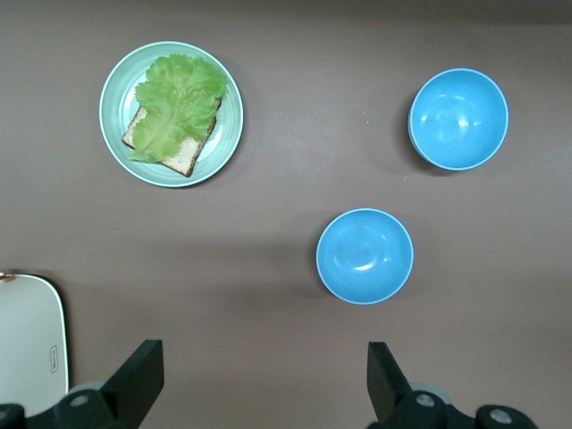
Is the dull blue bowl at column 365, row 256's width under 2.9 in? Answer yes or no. no
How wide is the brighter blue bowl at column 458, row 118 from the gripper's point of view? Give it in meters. 0.131 m
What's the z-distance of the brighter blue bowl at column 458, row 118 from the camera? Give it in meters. 0.499 m
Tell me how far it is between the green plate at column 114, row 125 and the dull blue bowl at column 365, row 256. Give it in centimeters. 41.1 cm
